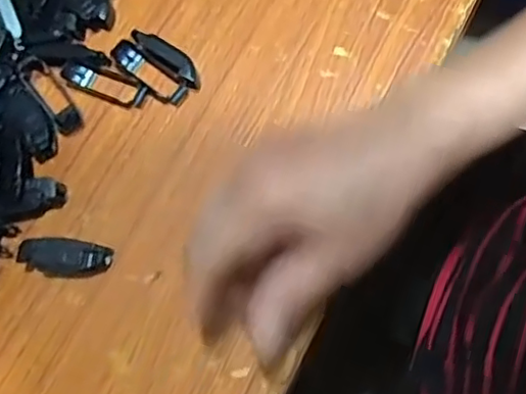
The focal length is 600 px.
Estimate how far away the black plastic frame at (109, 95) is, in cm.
38.7
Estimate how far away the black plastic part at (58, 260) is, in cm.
34.5
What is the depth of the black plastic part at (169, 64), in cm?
38.9
